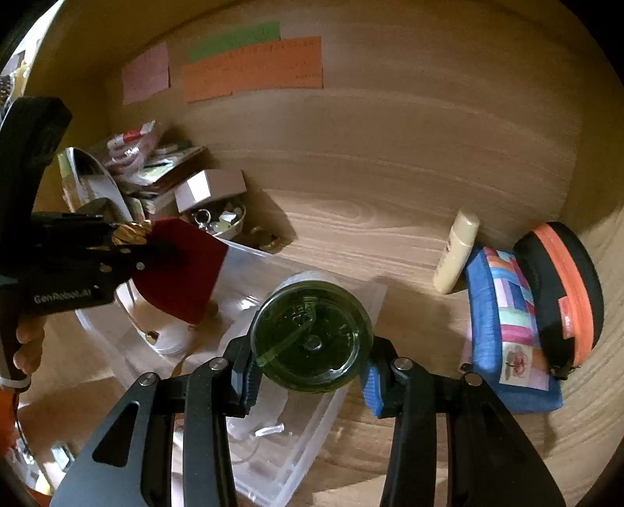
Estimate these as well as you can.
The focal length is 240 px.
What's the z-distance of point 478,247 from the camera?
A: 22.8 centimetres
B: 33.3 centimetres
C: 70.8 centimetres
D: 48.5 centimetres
A
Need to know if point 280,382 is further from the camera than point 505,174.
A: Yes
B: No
B
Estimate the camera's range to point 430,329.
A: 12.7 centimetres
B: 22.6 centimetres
B
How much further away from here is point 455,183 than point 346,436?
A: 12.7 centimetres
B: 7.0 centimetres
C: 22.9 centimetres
B
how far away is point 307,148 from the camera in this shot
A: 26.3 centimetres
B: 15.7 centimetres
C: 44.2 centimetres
A
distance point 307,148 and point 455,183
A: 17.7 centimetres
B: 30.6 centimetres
A
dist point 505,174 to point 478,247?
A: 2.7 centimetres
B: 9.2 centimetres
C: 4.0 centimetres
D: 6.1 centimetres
B
